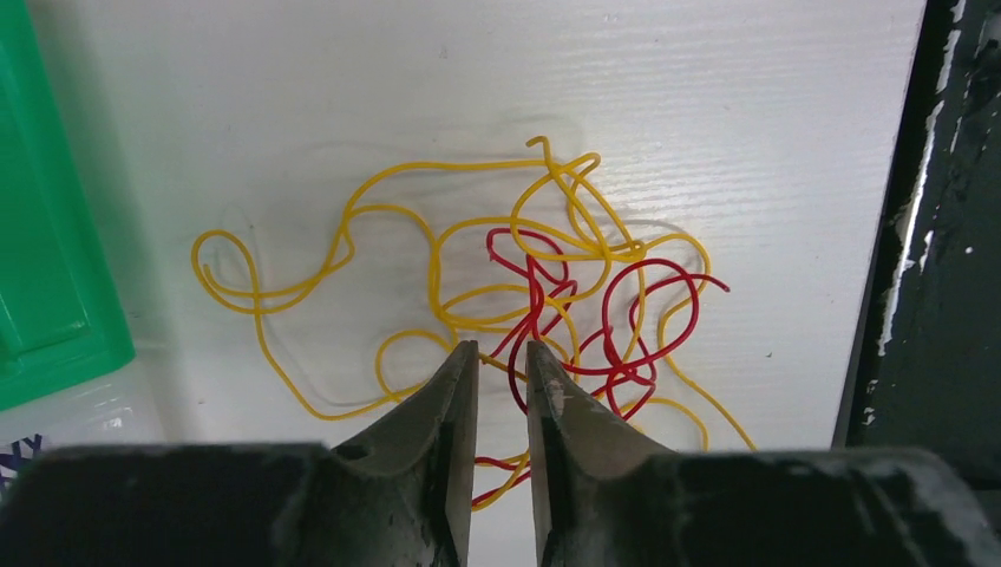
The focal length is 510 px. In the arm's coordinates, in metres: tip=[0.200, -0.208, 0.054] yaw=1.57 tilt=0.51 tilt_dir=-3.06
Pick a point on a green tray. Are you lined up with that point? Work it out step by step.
Green tray: at (64, 330)
Where the gripper would land: (508, 289)
Gap right in the image ≈ -0.136 m
Gap up in the image ≈ 0.003 m
Image right, in the arm's axes = (cos(yaw), sin(yaw)) = (cos(1.57), sin(1.57)) = (0.001, 1.000)
Image up, in the arm's axes = (-sin(yaw), cos(yaw)) = (-1.000, 0.001)
Move = gap right · image right + gap up · image up = -0.136 · (0.001, 1.000) + 0.003 · (-1.000, 0.001) = (-0.003, -0.136) m
New position = tip + move = (0.200, -0.208) + (-0.003, -0.136) = (0.197, -0.344) m
Length of the move = √((-0.003)² + (-0.136)²) = 0.136 m
Lined up (within 0.02 m)? 0.136 ≥ 0.02, so no
